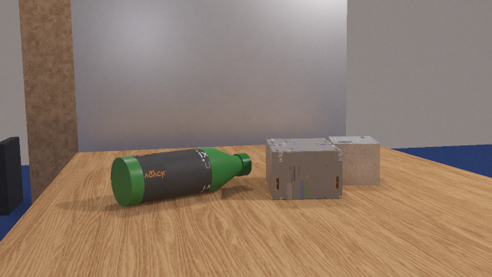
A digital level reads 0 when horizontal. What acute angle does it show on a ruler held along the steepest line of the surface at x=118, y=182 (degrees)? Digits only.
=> 90
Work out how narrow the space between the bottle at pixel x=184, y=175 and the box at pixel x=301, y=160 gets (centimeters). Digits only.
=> 2
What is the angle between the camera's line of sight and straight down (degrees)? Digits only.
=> 83
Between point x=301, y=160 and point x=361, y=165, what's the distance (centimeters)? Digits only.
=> 11
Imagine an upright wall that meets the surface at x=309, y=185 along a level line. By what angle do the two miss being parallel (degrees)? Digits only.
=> 0
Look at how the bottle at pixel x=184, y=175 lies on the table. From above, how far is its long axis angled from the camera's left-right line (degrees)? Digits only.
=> 38
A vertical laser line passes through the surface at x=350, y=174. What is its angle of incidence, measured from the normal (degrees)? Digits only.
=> 90
